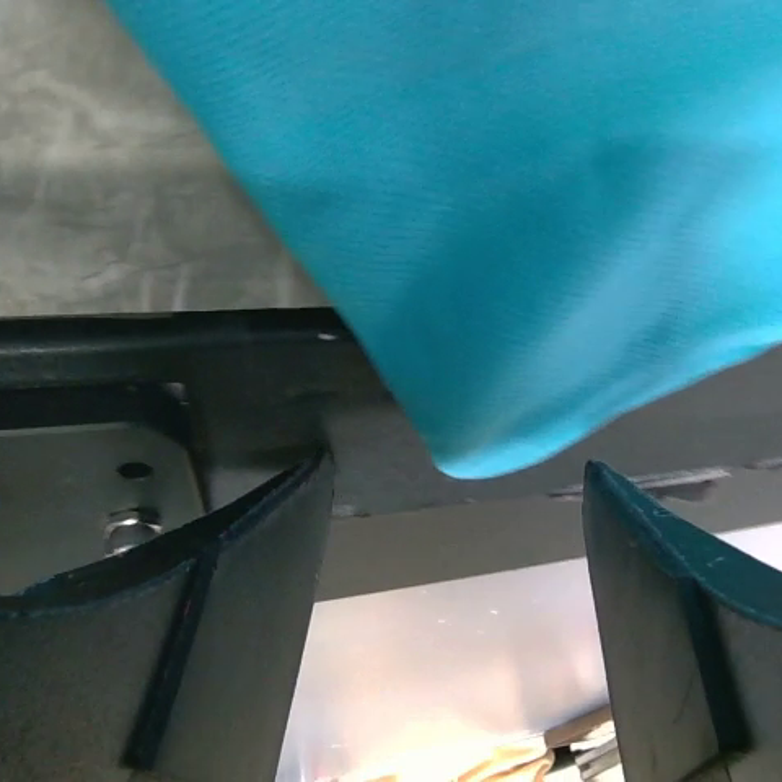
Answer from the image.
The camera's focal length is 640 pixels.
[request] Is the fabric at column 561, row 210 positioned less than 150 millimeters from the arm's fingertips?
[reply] yep
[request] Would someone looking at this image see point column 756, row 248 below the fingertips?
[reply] nope
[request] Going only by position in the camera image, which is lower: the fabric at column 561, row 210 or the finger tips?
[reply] the finger tips
